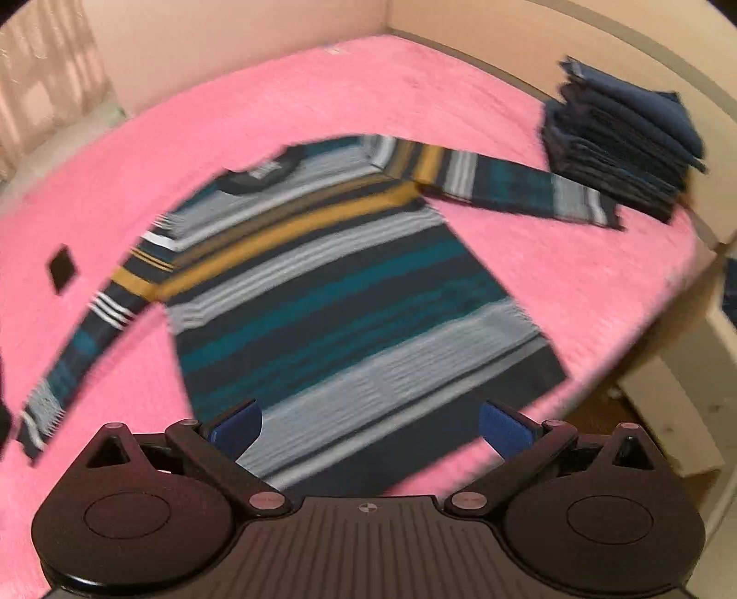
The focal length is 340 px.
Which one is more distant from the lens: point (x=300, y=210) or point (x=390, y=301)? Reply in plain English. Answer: Of the pair point (x=300, y=210) and point (x=390, y=301), the one farther out is point (x=300, y=210).
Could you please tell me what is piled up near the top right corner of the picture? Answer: A stack of folded dark clothes
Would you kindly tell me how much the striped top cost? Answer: I can't tell from the photo.
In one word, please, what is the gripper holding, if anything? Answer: Nothing
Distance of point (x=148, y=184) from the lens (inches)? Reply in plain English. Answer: Point (x=148, y=184) is at a depth of 25.8 in.
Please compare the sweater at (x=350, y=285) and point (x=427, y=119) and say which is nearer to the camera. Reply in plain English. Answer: In this photo, of the sweater at (x=350, y=285) and point (x=427, y=119), the one closer to the camera is the sweater at (x=350, y=285).
